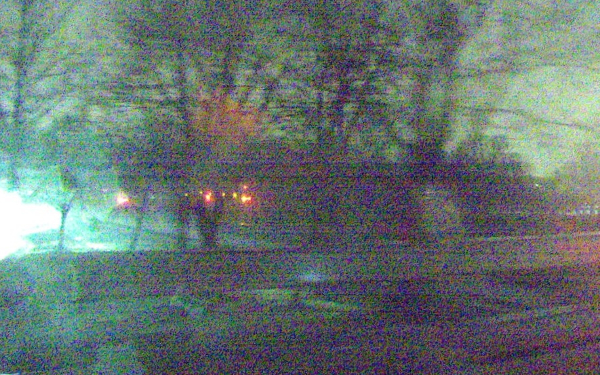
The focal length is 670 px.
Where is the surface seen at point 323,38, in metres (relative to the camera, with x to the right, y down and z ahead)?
(0.40, -2.36, 11.09)

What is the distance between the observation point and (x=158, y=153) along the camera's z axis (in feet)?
69.8

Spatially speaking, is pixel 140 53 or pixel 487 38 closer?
pixel 487 38

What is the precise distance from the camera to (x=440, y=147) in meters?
12.8

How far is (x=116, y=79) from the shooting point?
2021 centimetres

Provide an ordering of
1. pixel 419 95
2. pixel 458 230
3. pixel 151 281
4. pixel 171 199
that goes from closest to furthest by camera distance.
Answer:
1. pixel 458 230
2. pixel 419 95
3. pixel 171 199
4. pixel 151 281

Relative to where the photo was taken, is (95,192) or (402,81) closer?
(402,81)

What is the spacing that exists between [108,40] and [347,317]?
11071 mm

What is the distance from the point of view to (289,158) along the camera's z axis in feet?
91.5

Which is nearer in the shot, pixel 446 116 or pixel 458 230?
pixel 458 230

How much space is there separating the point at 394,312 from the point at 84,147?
12.9 metres

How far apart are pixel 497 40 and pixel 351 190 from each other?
1994cm

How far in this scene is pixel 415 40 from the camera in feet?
40.9

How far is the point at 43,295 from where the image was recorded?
78.1ft

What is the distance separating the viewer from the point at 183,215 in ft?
70.7

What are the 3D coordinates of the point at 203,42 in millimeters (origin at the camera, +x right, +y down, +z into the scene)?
(-1588, -2287, 10973)

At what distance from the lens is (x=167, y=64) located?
21305 mm

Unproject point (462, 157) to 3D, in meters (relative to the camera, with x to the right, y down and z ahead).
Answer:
(2.84, -0.50, 11.74)

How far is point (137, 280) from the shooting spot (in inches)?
1239

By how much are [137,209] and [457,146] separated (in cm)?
3143

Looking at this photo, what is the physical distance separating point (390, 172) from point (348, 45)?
2.57 metres

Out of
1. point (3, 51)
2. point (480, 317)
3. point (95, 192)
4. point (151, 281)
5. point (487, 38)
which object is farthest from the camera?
point (151, 281)

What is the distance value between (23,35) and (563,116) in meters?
19.1
